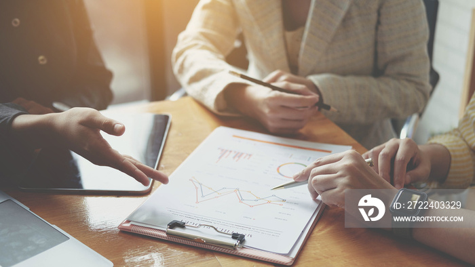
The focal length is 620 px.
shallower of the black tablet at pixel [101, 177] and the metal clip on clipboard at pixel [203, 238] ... The metal clip on clipboard.
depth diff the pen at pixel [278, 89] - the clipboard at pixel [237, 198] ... 219 mm.
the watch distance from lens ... 754 mm.
